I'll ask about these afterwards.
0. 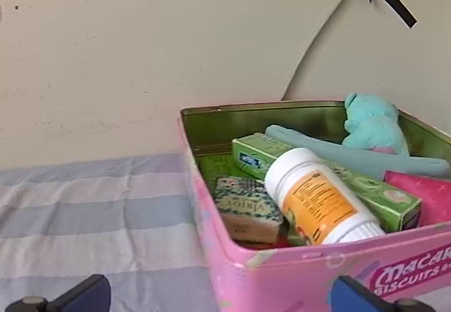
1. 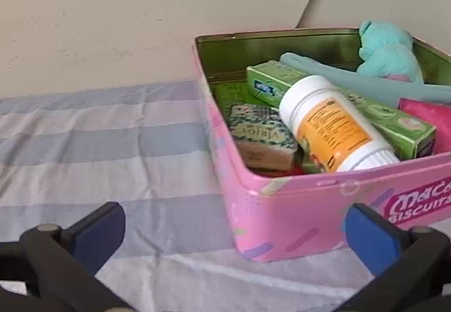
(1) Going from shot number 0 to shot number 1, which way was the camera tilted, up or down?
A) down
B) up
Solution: A) down
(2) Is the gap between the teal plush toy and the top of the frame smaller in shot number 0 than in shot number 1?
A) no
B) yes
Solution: A) no
